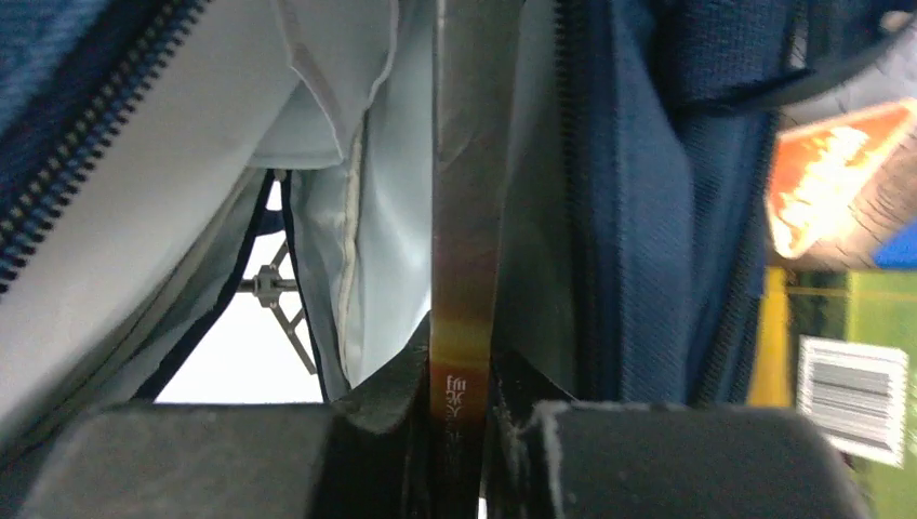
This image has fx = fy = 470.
how far r the fingers from the barcode
11.4cm
